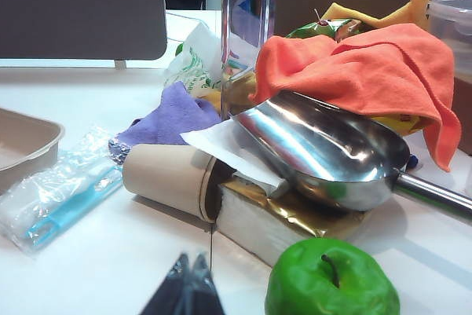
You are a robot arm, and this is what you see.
Query: depth of the metal ice scoop
Use cm. A rough figure will do.
Result: 31
Query: How far does the metal ice scoop sit to either side of the jaws? Use cm. A rough figure will do. Use signs: + is right.
Result: 11
